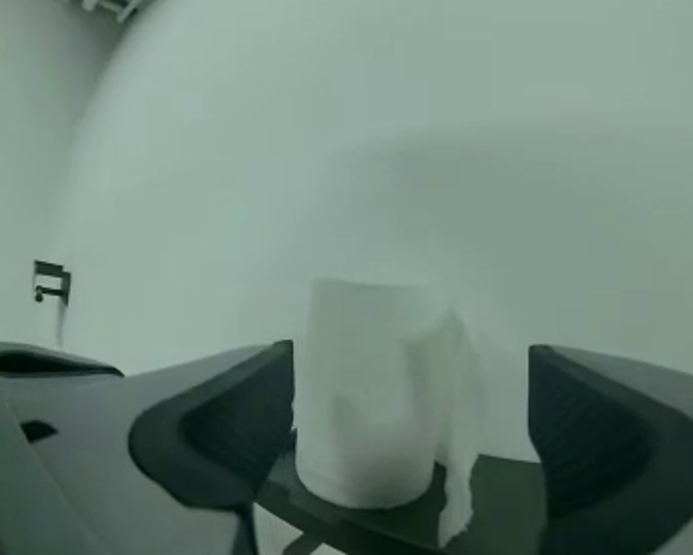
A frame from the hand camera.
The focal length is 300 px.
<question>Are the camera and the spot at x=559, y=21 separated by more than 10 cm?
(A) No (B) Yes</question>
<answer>B</answer>
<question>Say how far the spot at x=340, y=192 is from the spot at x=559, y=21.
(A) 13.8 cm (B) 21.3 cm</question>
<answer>B</answer>
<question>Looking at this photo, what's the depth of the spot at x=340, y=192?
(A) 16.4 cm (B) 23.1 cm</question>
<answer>B</answer>
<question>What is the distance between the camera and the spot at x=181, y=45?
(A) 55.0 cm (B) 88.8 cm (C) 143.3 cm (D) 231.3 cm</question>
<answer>A</answer>
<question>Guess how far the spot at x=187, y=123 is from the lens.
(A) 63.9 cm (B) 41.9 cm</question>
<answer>B</answer>
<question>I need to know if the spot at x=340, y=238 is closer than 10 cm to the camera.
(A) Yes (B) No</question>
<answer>B</answer>
